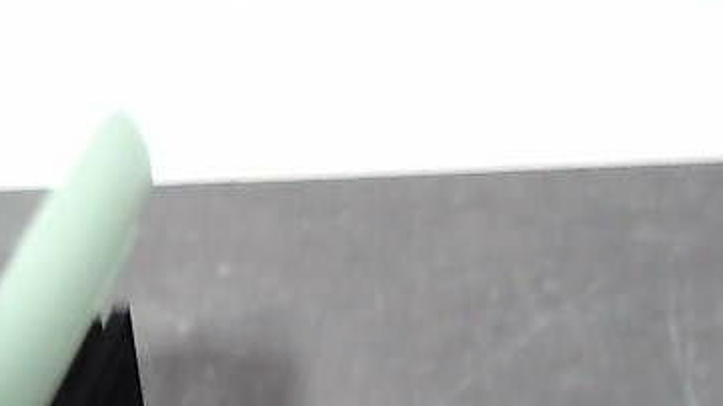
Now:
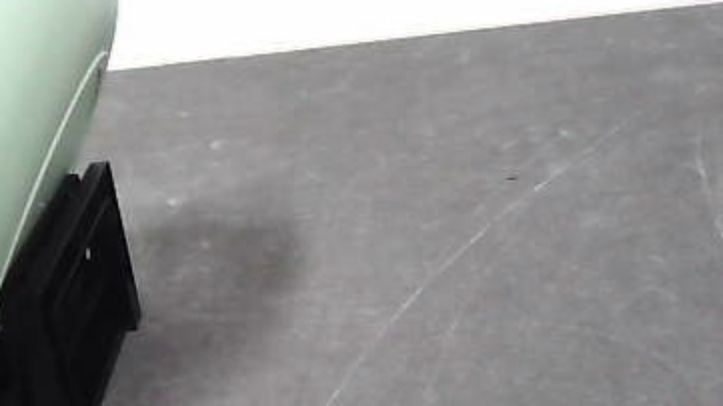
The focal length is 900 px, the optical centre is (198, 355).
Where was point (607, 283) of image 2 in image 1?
out of view
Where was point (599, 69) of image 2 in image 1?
[583, 222]
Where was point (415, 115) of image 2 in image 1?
[411, 255]
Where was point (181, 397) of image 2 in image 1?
out of view
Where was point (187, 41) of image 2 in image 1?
[200, 164]
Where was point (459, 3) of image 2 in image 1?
[455, 147]
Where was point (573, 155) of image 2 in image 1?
[556, 308]
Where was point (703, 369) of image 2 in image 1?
out of view
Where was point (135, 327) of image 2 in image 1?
out of view
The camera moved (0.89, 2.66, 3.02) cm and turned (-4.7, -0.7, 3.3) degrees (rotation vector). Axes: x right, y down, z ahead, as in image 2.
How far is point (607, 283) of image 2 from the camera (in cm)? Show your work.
Match in image 1: out of view, so can't triangulate
Estimated depth ≈ 38.6 cm
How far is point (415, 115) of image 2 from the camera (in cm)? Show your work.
Match in image 1: (411, 255)
Lens distortion: small
With the camera's turn undone = (411, 255) rotated by (4.7, 0.7, -3.3) degrees = (417, 166)
Shift in y = 166 - 115 = 51 px
Pixels from centre = 166 - 355 = -189 px
Depth = (focal length × move down - pixels from centre × move ahead) / shift = (900 × 2.66 - (-189) × 3.02) / 51 = (2394 - (-570.78)) / 51 = 2964.78 / 51 = 58.1 cm
